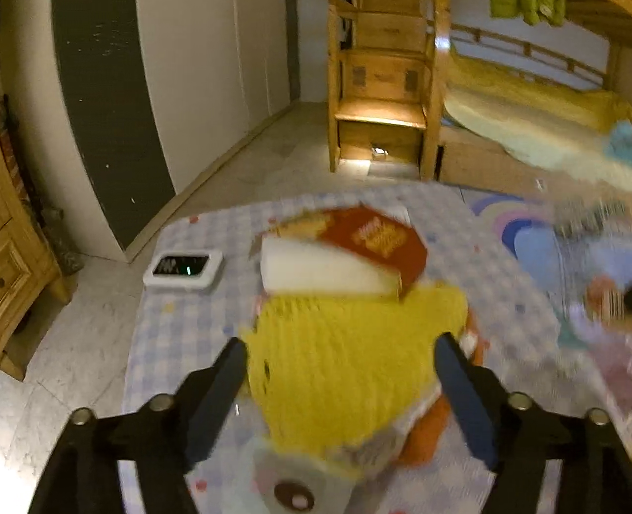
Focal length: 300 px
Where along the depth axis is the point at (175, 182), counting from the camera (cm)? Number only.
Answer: 121.6
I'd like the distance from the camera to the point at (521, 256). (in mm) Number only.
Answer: 921
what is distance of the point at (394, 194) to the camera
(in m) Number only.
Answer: 0.442
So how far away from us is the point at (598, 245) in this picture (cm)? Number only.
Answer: 13.3
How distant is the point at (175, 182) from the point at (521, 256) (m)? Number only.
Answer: 1.436
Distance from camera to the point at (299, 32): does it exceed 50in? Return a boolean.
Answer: True
